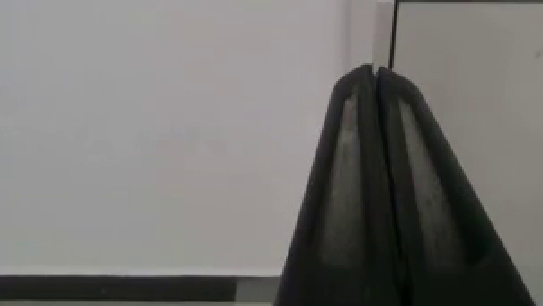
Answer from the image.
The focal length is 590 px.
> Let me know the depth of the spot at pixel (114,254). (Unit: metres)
About 1.032 metres.
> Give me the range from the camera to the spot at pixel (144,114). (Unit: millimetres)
802 millimetres or so.
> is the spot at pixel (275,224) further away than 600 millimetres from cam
Yes.
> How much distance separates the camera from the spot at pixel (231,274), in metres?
Roughly 1.054 metres.
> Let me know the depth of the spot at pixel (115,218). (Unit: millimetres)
Somewhere near 961 millimetres.
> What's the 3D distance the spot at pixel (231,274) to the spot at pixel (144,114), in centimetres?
I'd say 37.9 centimetres.
